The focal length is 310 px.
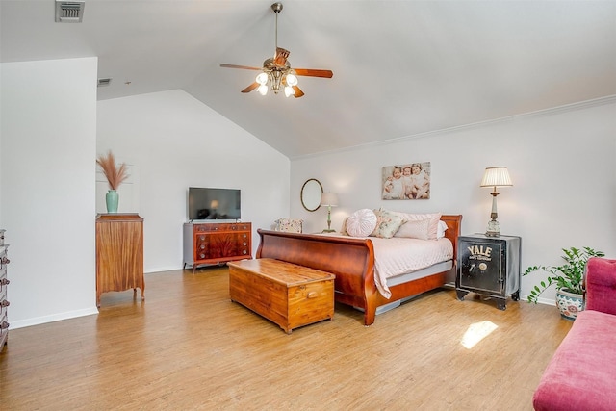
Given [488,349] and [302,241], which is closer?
[488,349]

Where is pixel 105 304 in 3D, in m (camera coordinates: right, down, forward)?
(-2.37, 1.16, 3.67)

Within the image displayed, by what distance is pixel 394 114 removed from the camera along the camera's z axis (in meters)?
4.66

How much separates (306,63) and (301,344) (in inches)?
137

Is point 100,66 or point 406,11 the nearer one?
point 406,11

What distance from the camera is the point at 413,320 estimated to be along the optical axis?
10.5 ft

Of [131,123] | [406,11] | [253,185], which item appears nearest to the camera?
[406,11]

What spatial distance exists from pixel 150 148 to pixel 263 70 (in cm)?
350

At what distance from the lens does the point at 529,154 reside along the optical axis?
3.85m

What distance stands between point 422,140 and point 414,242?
188 centimetres

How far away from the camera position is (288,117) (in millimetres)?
5770

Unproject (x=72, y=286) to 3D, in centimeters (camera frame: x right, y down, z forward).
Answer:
(-245, 84, 326)

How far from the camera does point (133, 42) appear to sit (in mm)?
3246

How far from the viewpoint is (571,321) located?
10.2 ft

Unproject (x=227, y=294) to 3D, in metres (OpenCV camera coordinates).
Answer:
(-1.06, 1.17, 4.14)

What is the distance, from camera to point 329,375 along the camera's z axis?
84.3 inches

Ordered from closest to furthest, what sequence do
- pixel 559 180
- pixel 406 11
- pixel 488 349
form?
pixel 488 349
pixel 406 11
pixel 559 180

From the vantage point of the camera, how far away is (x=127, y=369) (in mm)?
2229

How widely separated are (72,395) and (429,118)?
15.7ft

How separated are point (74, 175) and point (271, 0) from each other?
108 inches

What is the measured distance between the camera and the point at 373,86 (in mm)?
4223

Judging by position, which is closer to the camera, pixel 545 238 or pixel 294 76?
pixel 294 76

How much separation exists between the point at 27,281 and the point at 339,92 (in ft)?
14.0
